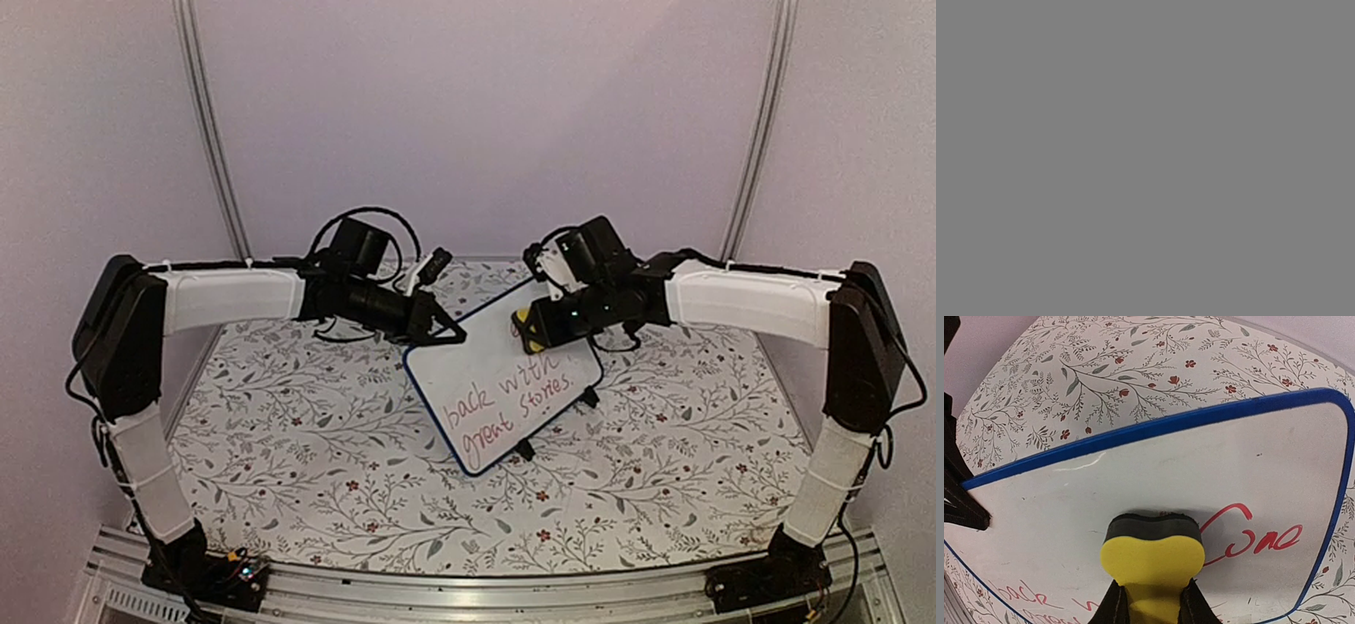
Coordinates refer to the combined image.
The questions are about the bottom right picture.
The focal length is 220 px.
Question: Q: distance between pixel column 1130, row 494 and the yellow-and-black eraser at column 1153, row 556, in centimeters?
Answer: 2.8 centimeters

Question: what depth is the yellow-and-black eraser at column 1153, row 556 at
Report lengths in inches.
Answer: 2.8 inches

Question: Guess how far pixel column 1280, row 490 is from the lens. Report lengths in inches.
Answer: 3.3 inches

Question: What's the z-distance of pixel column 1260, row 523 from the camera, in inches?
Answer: 3.7 inches

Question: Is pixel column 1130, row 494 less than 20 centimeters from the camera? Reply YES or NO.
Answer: YES

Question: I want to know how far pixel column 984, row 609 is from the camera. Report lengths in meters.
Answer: 0.240 meters

